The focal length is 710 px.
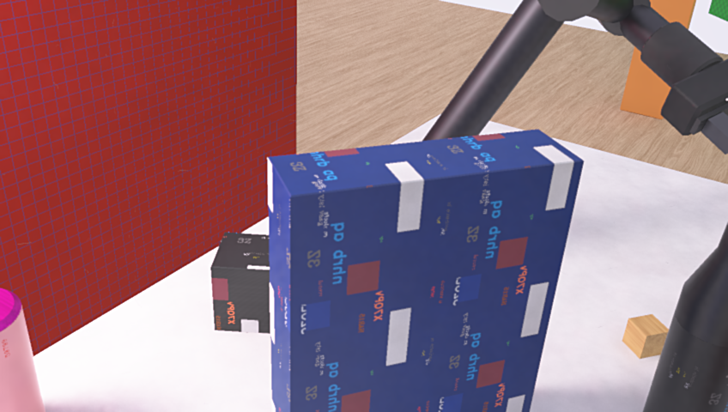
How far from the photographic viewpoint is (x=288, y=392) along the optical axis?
1.565ft

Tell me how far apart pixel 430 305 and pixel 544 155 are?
12.5cm

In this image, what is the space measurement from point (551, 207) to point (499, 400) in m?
0.17

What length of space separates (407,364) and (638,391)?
0.27 meters

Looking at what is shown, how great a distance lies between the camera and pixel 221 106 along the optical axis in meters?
1.26

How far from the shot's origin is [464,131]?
714 mm

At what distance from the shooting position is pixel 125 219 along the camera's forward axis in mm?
1151

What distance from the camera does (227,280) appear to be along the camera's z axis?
0.66 meters

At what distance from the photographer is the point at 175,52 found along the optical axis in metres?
1.13

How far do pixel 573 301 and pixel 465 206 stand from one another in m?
0.36

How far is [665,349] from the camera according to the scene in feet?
1.84

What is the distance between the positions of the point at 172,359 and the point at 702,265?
1.484 feet

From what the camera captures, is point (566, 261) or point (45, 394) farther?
point (566, 261)

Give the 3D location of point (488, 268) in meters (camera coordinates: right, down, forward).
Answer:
(0.085, 0.042, 0.482)

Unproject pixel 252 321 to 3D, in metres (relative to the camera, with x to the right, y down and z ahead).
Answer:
(-0.106, 0.110, 0.678)

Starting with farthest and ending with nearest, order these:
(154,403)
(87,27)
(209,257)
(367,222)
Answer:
(87,27) → (209,257) → (154,403) → (367,222)

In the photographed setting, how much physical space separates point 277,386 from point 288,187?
175 millimetres

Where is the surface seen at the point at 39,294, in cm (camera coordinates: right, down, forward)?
(-48.0, 13.1, 105.1)

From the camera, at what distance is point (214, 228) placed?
134.8cm

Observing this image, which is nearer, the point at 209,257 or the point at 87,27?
the point at 209,257

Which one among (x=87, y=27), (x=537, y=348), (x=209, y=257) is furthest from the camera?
(x=87, y=27)

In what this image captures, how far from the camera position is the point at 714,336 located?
518 millimetres

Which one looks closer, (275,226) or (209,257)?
(275,226)
